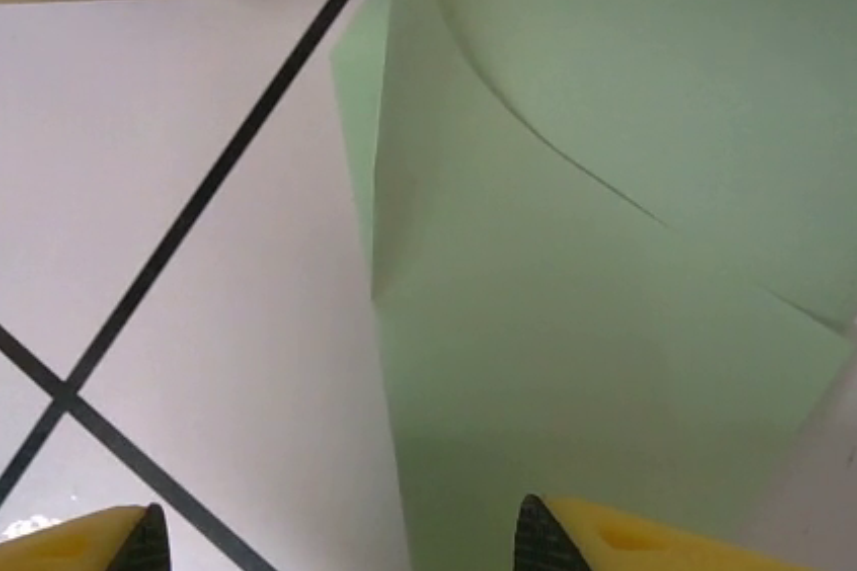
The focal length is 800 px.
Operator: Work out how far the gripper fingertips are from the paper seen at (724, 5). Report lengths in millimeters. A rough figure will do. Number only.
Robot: 109
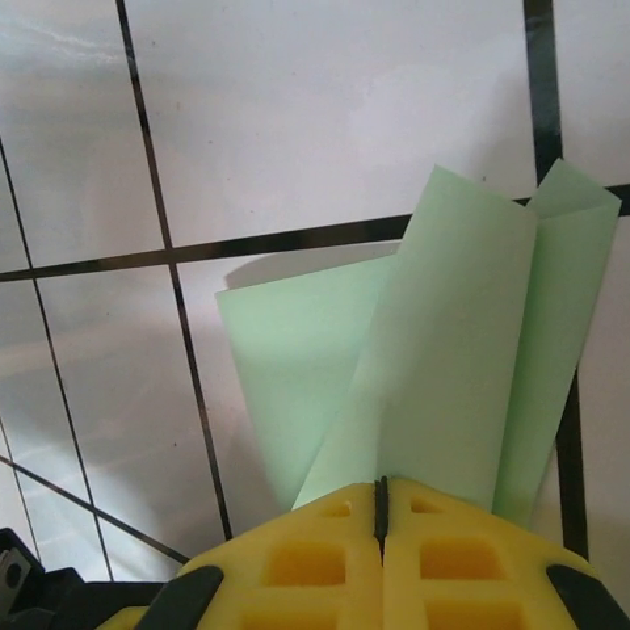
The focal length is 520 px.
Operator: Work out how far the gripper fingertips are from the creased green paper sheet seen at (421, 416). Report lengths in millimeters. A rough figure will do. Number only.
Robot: 18
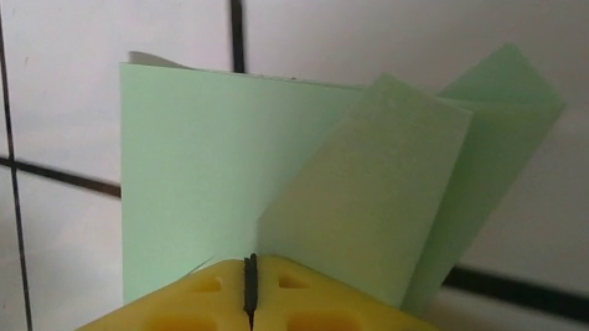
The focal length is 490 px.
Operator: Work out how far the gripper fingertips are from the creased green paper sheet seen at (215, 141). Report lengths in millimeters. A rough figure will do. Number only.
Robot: 29
